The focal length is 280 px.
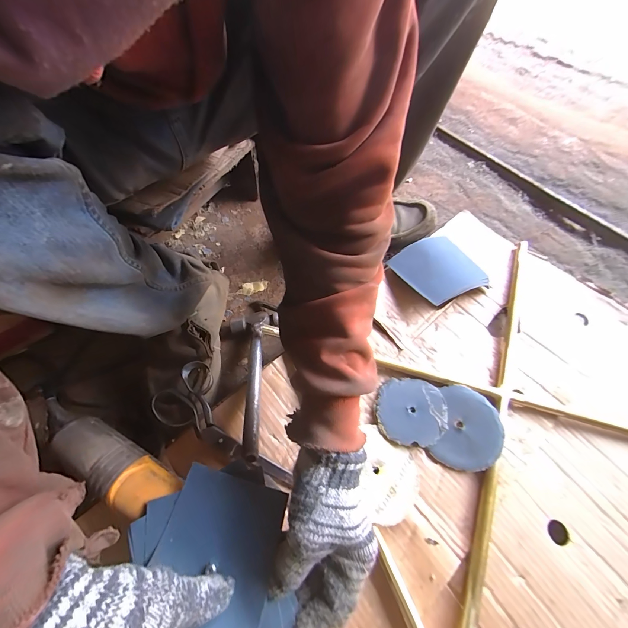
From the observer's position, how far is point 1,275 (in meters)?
0.159

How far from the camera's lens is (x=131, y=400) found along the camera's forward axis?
417 millimetres

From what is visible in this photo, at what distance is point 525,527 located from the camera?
0.340 metres

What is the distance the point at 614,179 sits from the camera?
2.224ft

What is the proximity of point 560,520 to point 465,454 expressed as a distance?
12.7 cm

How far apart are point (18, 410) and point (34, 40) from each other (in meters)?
0.275

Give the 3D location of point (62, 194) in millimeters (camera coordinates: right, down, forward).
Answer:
(-162, -77, 180)

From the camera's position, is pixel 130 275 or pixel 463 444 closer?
pixel 130 275

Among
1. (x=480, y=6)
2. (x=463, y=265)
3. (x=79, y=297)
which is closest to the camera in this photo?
(x=79, y=297)

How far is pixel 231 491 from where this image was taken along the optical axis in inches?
11.61

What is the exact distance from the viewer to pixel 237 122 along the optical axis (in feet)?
1.225

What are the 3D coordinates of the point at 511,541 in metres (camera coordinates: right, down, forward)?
(0.236, 0.272, 0.334)

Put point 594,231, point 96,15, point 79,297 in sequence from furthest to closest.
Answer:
point 594,231 → point 79,297 → point 96,15

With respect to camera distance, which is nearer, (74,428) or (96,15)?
(96,15)

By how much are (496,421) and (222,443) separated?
1.194ft

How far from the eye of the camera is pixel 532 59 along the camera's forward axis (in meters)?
1.231

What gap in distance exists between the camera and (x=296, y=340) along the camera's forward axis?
25.8cm

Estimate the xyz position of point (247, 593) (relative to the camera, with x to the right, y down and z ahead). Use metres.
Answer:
(-0.058, 0.241, 0.242)

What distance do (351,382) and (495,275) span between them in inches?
16.58

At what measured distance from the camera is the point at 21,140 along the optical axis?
147 mm

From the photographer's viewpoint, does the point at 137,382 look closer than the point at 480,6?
No

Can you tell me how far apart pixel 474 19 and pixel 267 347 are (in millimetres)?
467

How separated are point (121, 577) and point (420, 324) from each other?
44.2 centimetres
